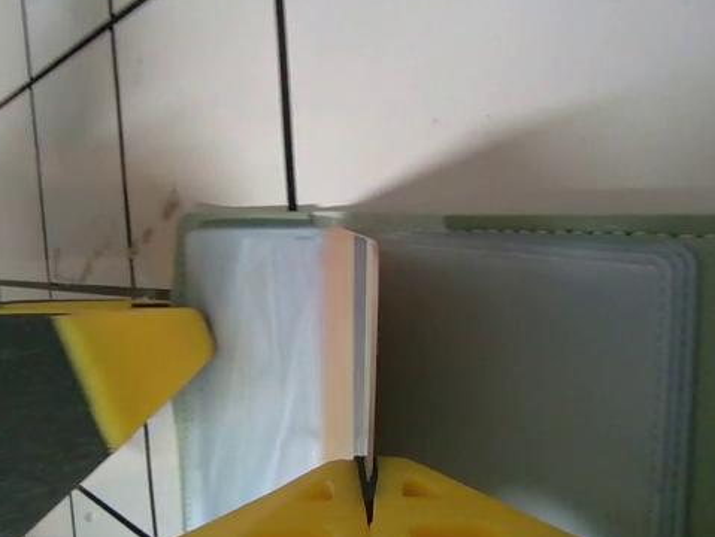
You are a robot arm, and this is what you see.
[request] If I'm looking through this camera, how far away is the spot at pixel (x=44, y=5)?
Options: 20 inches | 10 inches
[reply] 10 inches
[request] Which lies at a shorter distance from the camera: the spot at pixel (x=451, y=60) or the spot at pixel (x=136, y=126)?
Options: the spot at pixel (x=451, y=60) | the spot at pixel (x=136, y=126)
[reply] the spot at pixel (x=451, y=60)
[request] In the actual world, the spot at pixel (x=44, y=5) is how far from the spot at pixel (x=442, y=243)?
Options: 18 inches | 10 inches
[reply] 10 inches
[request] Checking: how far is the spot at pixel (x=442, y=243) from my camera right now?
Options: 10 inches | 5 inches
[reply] 5 inches
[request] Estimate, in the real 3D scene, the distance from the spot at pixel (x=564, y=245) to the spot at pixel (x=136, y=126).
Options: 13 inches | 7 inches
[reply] 7 inches
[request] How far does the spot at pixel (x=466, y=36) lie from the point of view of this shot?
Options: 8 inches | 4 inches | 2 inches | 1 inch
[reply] 4 inches
